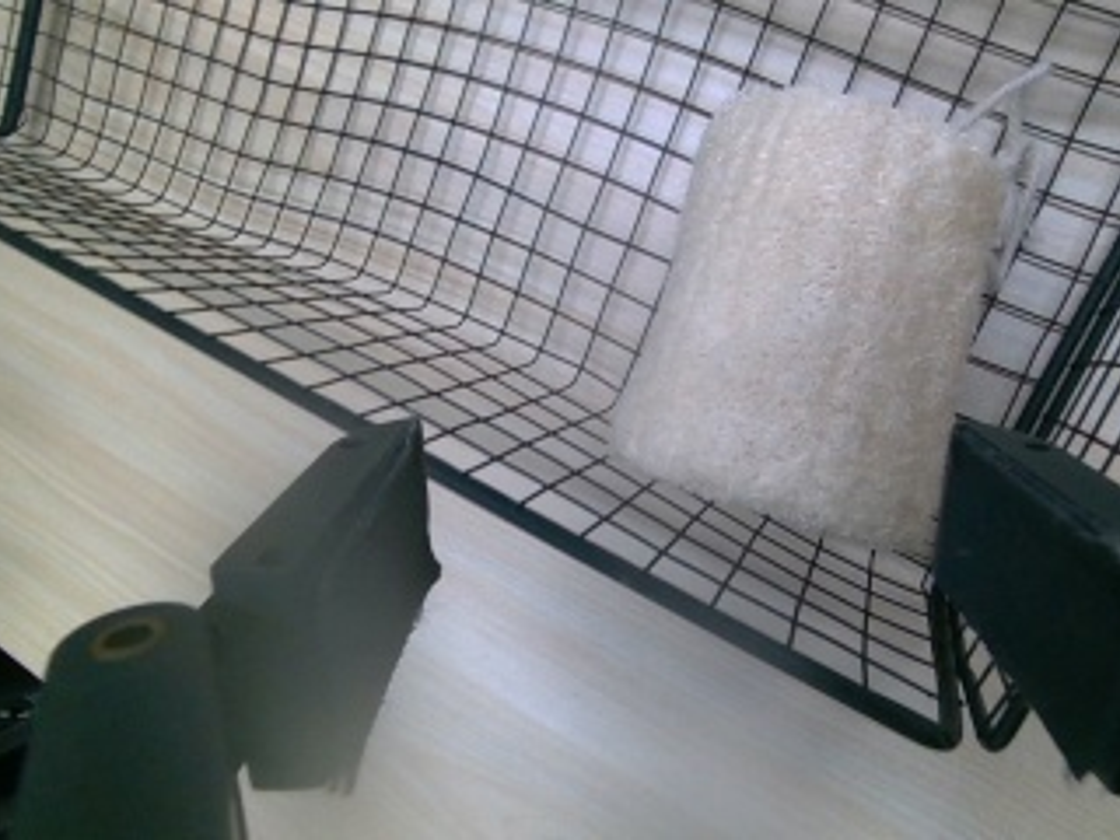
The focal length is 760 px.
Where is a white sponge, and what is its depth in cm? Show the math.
Pixel: (789, 397)
Edge pixels: (763, 509), (881, 106)
Apparent span = √((881 - 763)² + (509 - 106)²) = 420 px
Physical span ≈ 7.1 cm
Depth = focal length · physical span / apparent span = 760 · 7.1 / 420 = 12.8 cm
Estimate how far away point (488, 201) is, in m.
0.221
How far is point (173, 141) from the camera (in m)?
0.264
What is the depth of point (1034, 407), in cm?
17.2
